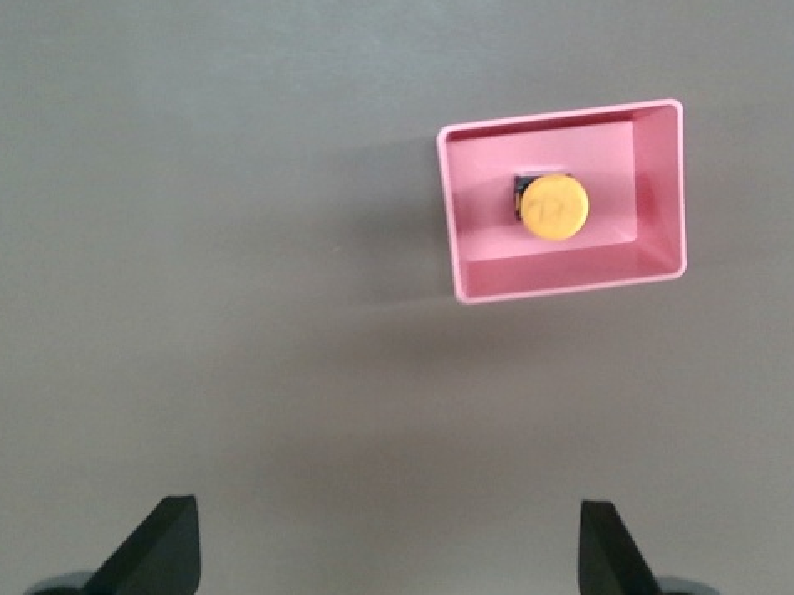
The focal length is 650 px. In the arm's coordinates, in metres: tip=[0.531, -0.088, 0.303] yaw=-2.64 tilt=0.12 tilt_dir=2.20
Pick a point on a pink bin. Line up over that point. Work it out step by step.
Pink bin: pixel (568, 284)
Spot straight below the gripper: (411, 262)
Error right in the image ~ 0.100 m
Error up in the image ~ -0.003 m
Image right, in the arm's axes = (cos(yaw), sin(yaw)) = (cos(-2.64), sin(-2.64)) = (-0.877, -0.481)
Image up, in the arm's axes = (-sin(yaw), cos(yaw)) = (0.481, -0.877)
Move = error right * image right + error up * image up = 0.100 * (-0.877, -0.481) + (-0.003) * (0.481, -0.877) = (-0.089, -0.045) m
Target = tip + move = (0.531, -0.088) + (-0.089, -0.045) = (0.442, -0.133) m
Length of the move = sqrt((-0.089)**2 + (-0.045)**2) = 0.100 m
Lined up already (within 0.02 m)? 0.100 >= 0.02, so no
